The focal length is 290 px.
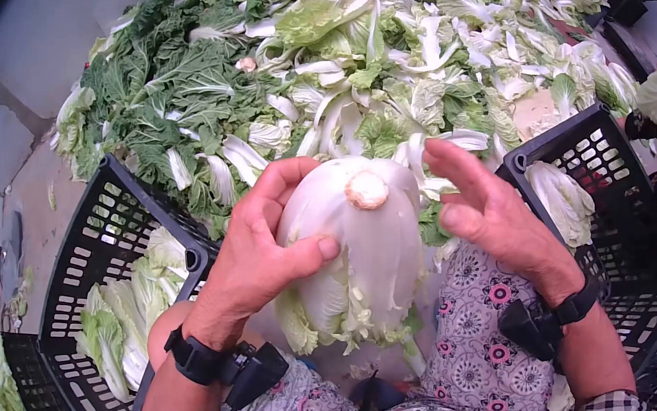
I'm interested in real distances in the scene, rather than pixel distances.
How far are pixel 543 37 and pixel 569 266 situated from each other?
1.085 m

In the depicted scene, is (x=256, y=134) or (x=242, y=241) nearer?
(x=242, y=241)

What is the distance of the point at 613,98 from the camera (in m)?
0.572

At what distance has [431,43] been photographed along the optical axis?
607 millimetres

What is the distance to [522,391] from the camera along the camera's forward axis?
0.203 m

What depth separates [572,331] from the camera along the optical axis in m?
0.172

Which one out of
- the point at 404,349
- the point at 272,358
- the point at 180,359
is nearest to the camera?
the point at 180,359

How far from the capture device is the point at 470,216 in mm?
193

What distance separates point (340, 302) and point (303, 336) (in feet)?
0.248

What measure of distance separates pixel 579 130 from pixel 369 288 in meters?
0.586

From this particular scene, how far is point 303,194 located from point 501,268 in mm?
200

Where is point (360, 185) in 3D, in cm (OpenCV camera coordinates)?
(1.9, -1.2, 17.0)

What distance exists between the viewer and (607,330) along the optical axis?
0.154 meters

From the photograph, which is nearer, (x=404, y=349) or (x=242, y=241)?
(x=242, y=241)

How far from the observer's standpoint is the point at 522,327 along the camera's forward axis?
189 mm

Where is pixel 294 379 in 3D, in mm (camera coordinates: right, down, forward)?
(-46, 190, 279)

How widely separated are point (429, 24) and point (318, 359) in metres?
0.842

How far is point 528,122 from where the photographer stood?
654 mm

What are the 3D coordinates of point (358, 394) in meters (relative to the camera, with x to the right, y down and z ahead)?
(0.049, 0.403, 0.524)

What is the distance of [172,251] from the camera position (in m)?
0.550

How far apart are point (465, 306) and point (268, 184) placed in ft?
0.763

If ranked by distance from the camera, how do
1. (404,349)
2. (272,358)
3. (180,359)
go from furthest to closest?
(404,349), (272,358), (180,359)
